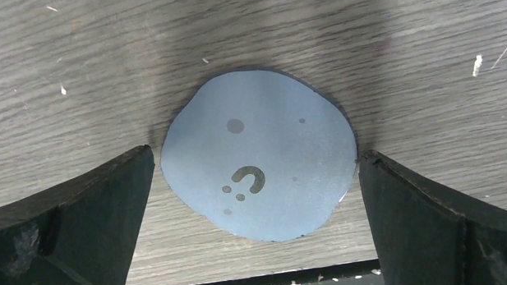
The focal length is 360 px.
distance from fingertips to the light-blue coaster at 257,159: 0.5 cm.
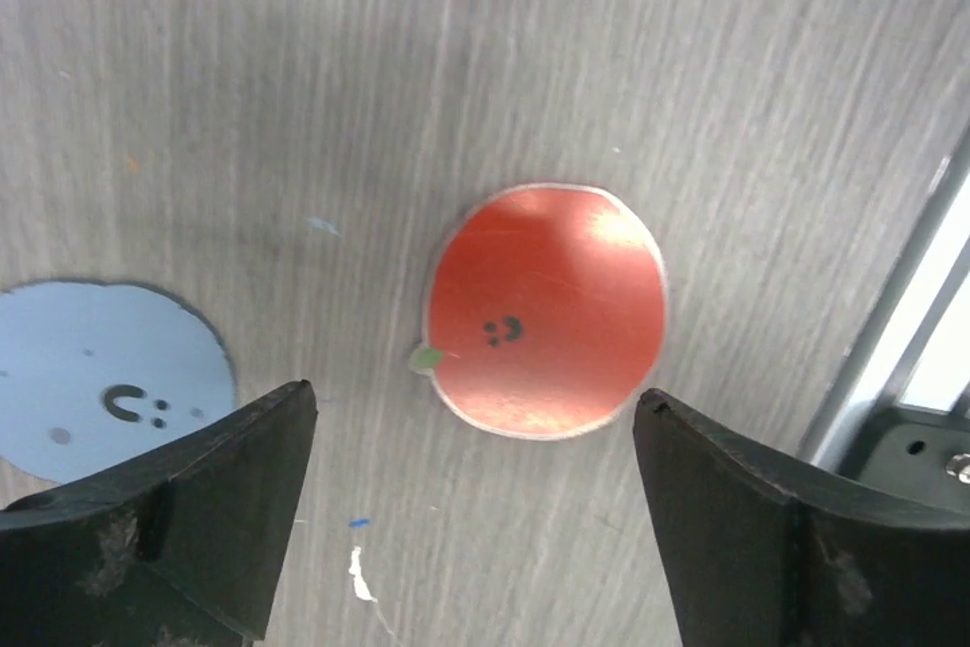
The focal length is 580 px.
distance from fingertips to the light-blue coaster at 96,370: 12.6 cm.
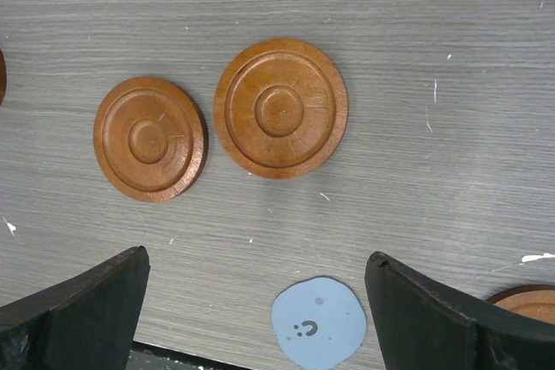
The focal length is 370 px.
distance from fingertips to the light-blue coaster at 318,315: 20.3 cm.
